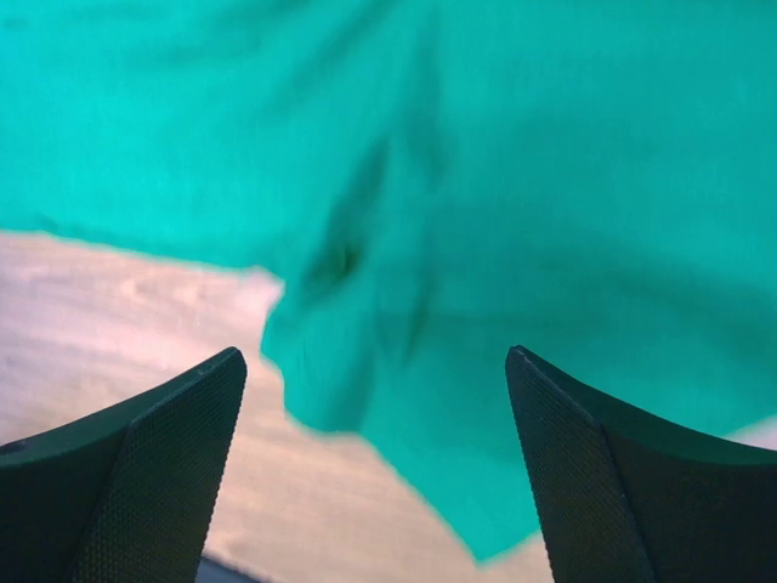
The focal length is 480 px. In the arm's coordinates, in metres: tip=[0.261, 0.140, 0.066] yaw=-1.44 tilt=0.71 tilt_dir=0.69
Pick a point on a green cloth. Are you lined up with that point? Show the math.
Green cloth: pixel (468, 179)
Where the gripper would land if it went straight down: (428, 310)
Offset right in the image ≈ 0.015 m
Offset up in the image ≈ 0.052 m
Image right, in the arm's axes = (cos(yaw), sin(yaw)) = (cos(-1.44), sin(-1.44)) = (0.130, -0.991)
Image up, in the arm's axes = (-sin(yaw), cos(yaw)) = (0.991, 0.130)
Move = offset right × image right + offset up × image up = 0.015 × (0.130, -0.991) + 0.052 × (0.991, 0.130) = (0.053, -0.008) m
Goal = tip + move = (0.261, 0.140) + (0.053, -0.008) = (0.314, 0.132) m
Length of the move = √(0.053² + (-0.008)²) = 0.054 m
Lined up (within 0.02 m)? 0.054 ≥ 0.02, so no
